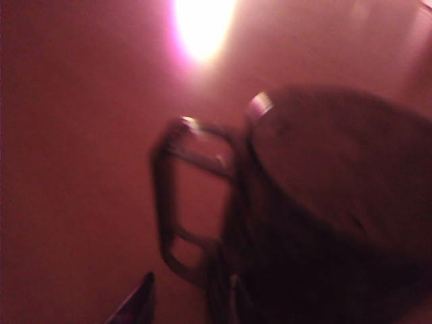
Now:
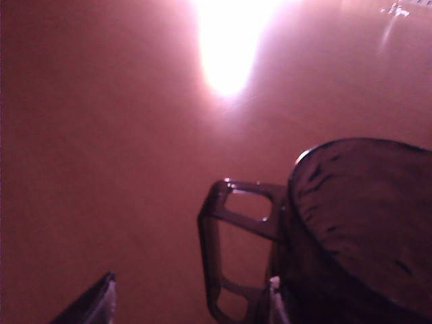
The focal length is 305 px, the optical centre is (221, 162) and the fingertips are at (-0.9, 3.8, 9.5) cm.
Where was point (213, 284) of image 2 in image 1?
[167, 231]
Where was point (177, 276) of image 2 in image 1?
[138, 227]
